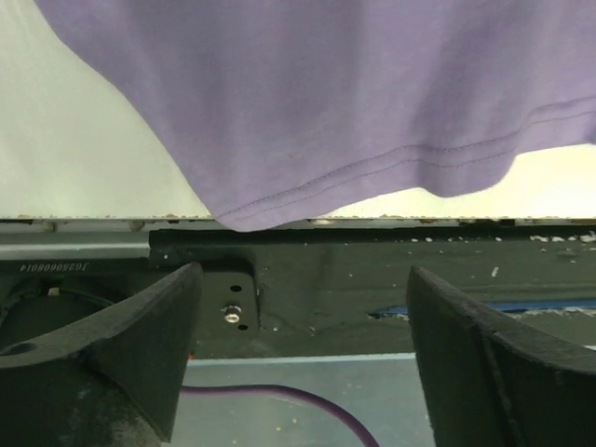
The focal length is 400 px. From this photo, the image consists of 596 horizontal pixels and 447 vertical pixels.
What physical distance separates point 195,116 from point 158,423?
0.104m

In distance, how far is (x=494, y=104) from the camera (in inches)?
5.76

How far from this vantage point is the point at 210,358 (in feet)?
0.919

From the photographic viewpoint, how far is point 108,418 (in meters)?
0.079

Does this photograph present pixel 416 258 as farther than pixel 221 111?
Yes

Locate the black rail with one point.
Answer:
[426,270]

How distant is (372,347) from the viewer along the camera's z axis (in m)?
0.279

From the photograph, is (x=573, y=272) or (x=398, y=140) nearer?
(x=398, y=140)

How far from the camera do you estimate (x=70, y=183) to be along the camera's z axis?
0.571ft

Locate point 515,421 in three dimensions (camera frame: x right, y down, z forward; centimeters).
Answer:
(4.0, 3.6, 7.1)

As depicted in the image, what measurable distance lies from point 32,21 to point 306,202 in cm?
11.7

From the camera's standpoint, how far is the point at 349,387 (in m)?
0.326

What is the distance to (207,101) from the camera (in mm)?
147

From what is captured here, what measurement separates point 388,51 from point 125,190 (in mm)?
123

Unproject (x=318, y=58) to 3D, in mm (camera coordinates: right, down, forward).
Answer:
(7, -56, 137)

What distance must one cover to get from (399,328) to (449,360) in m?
0.164

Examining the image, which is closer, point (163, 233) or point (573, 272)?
point (163, 233)

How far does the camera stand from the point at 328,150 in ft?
0.540
